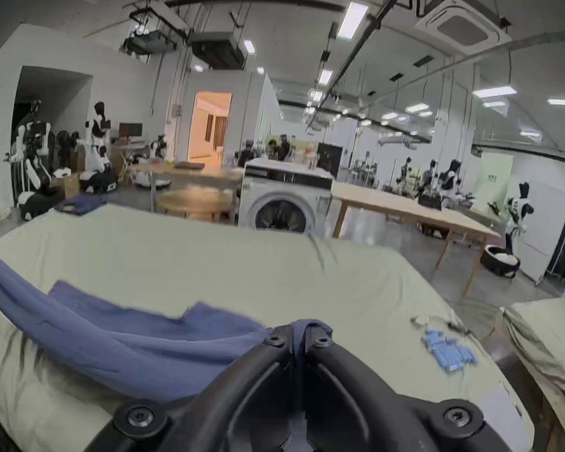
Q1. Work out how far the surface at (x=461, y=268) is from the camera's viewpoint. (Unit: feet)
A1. 7.7 feet.

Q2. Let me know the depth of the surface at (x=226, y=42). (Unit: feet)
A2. 12.5 feet.

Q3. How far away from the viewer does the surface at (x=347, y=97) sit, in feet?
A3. 24.2 feet.

